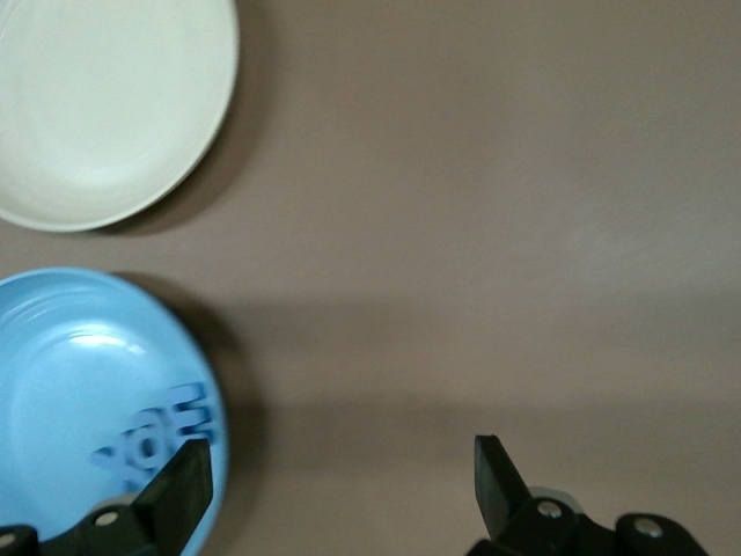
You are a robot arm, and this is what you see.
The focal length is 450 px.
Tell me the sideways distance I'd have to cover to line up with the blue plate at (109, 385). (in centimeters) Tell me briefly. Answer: Should be 15 cm left.
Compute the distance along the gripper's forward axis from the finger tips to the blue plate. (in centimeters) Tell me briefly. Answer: 11 cm more.
